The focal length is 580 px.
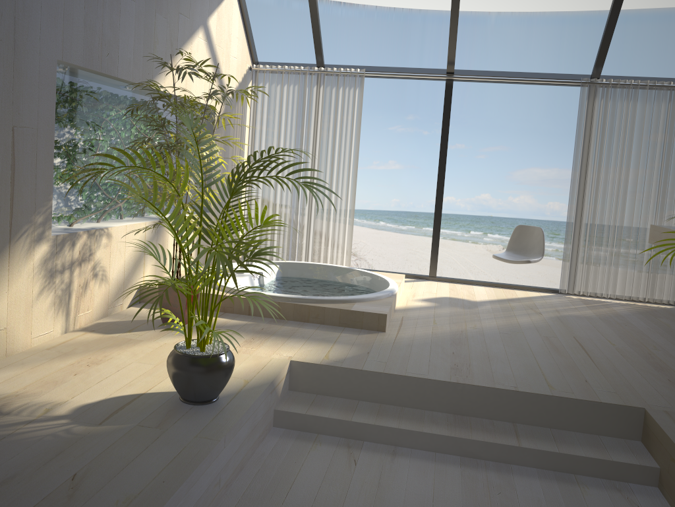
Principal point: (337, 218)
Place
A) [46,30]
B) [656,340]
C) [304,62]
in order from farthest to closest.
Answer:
[304,62]
[656,340]
[46,30]

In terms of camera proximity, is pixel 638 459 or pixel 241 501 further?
pixel 638 459

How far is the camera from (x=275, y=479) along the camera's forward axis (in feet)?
8.19

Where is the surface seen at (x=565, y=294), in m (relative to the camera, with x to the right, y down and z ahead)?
(2.27, 0.75, 5.80)

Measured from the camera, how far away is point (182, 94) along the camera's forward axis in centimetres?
468

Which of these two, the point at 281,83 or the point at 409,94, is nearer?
the point at 281,83

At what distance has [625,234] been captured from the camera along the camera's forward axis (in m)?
5.58

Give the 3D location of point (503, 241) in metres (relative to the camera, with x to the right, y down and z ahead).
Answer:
(4.49, 0.64, 15.81)

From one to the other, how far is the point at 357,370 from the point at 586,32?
565 inches

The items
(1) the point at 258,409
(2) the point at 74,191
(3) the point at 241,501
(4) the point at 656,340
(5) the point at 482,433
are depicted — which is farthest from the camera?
(4) the point at 656,340

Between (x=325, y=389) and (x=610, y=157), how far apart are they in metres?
3.83

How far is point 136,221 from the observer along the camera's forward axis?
13.9 feet

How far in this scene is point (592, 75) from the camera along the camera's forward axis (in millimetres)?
5594

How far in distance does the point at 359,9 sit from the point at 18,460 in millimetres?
15248

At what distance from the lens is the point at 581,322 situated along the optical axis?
466 cm

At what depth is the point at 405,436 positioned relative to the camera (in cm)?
287

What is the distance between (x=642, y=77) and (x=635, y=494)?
13.9 ft

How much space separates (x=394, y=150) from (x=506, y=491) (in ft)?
45.7

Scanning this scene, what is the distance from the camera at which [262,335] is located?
3.67m

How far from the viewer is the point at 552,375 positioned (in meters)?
3.31

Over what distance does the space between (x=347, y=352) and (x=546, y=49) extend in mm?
13918

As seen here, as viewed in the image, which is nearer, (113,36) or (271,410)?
(271,410)

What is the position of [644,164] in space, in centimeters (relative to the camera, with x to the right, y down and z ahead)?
(288, -50, 548)
